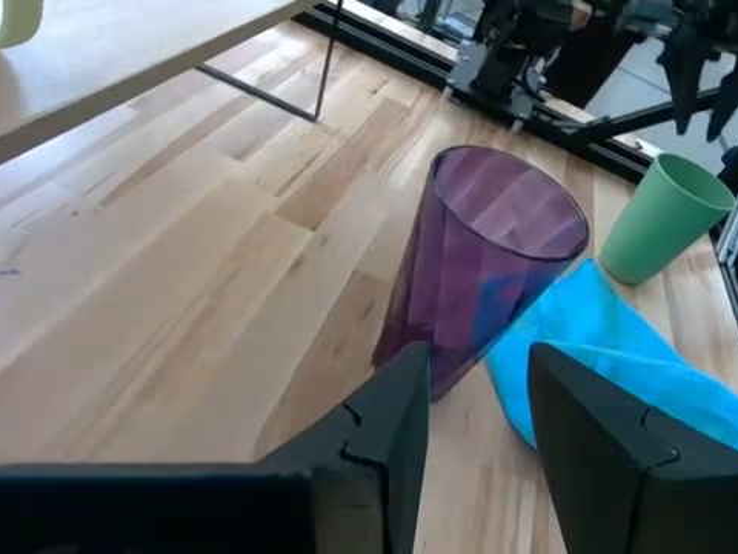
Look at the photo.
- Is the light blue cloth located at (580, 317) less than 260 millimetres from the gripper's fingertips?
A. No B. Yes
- A
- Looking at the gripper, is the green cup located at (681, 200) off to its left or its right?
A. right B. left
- A
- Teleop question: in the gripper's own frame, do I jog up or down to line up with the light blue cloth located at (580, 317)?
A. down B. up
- A
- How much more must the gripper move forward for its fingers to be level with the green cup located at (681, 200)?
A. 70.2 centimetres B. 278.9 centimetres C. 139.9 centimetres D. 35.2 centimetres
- D
